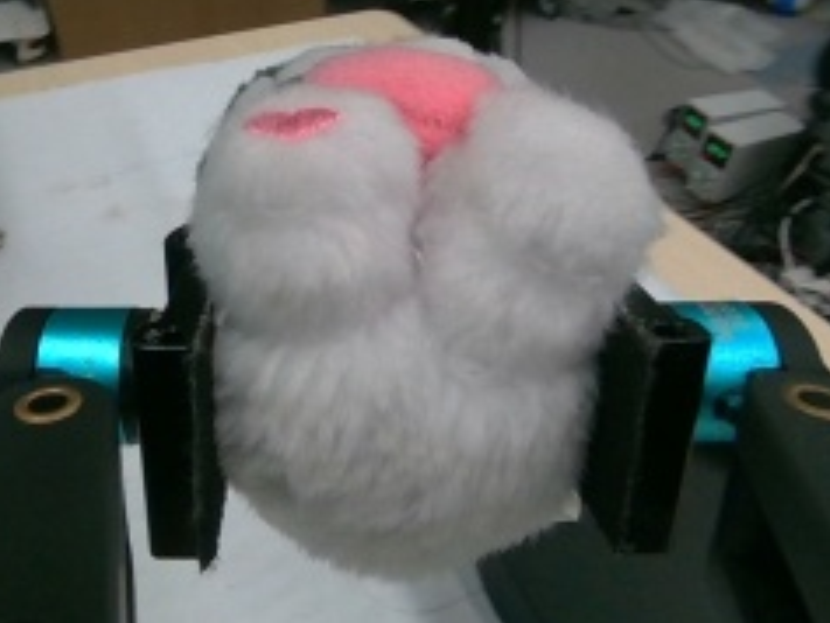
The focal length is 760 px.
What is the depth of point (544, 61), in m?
2.212
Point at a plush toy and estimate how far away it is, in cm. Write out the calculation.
Position in the image: (425, 215)
Edge pixels: (314, 550), (477, 54)
Span in pixels = √((477 - 314)² + (550 - 54)²) = 522 px
Actual span ≈ 6.3 cm
Distance from the camera = focal length × actual span / span in pixels = 760 × 6.3 / 522 = 9.2 cm
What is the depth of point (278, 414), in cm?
8.0
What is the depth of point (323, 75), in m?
0.094
